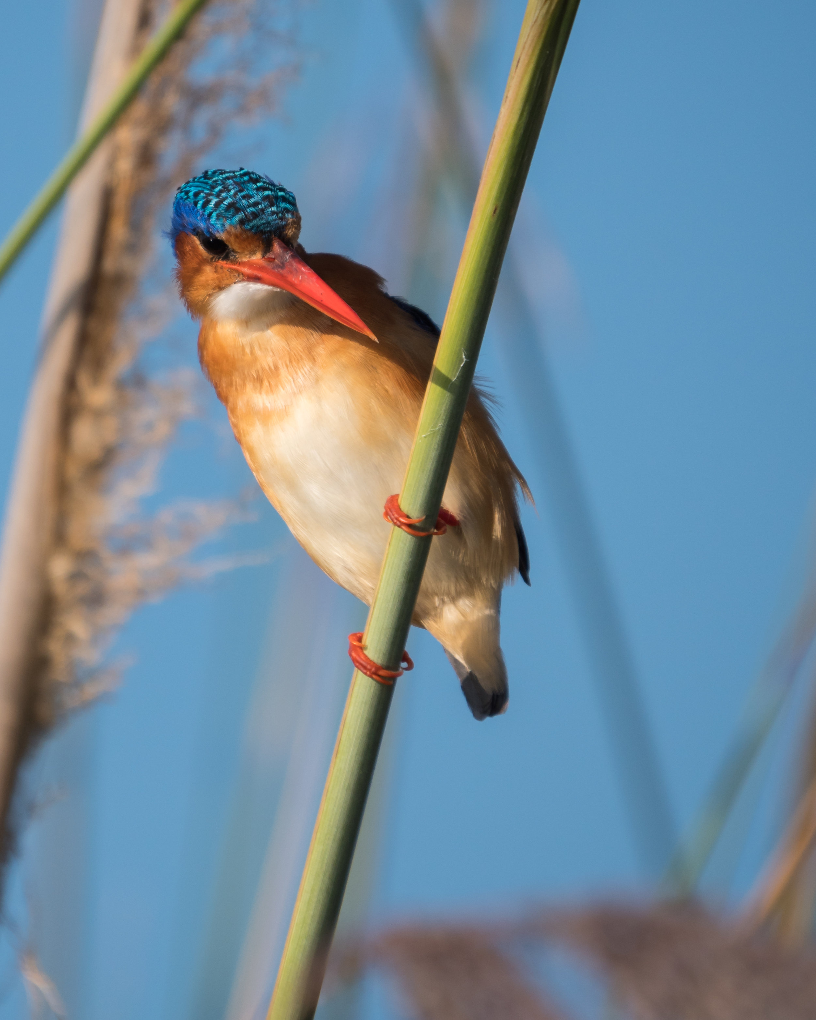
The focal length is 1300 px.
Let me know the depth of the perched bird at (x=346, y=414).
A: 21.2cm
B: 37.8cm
A
